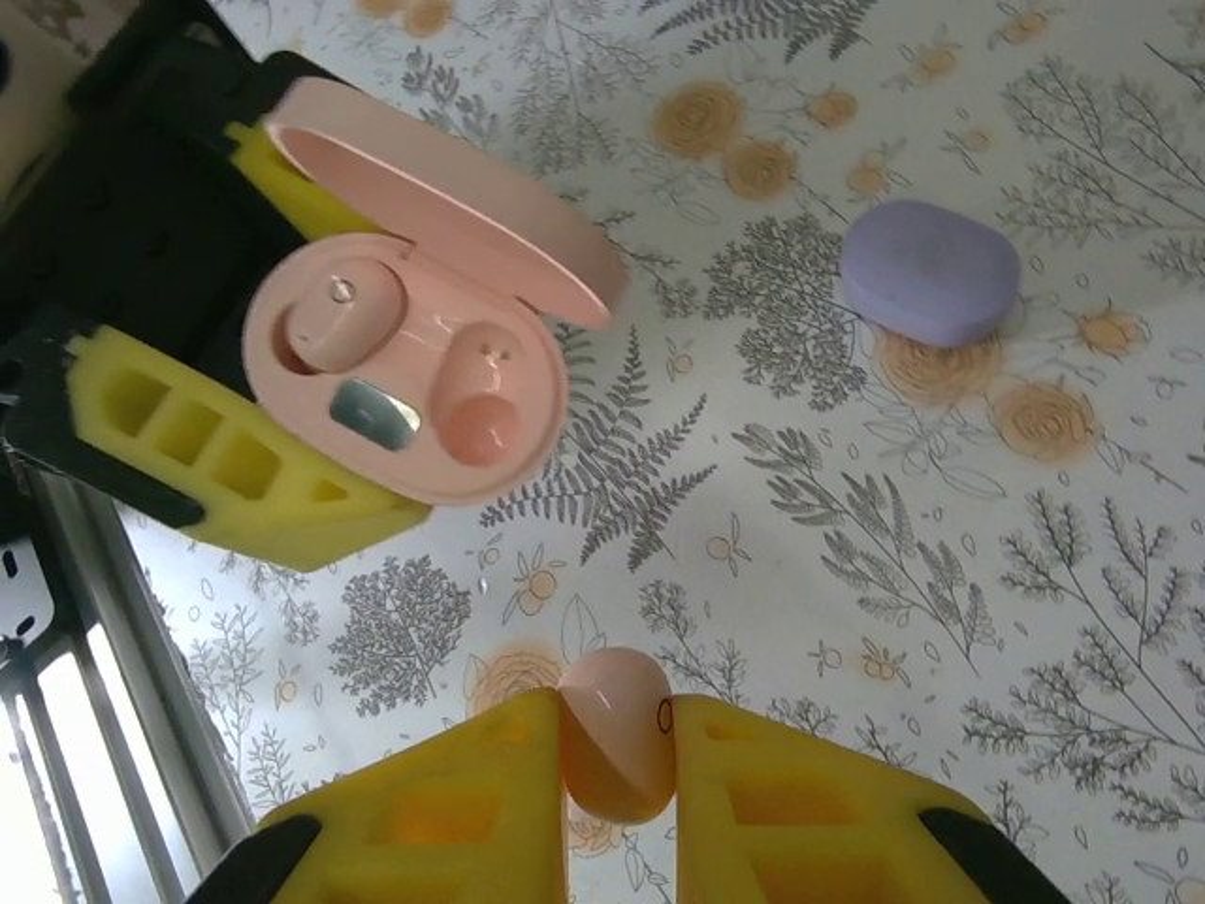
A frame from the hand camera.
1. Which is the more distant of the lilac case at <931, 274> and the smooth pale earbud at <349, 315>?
The lilac case.
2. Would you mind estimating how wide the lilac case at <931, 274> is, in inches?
2.2 in, roughly.
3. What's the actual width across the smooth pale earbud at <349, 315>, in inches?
My estimate is 0.6 in.
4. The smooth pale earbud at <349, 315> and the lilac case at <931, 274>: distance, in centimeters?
19.4 cm or so.
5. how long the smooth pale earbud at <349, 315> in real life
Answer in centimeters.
I'd guess 2.2 cm.
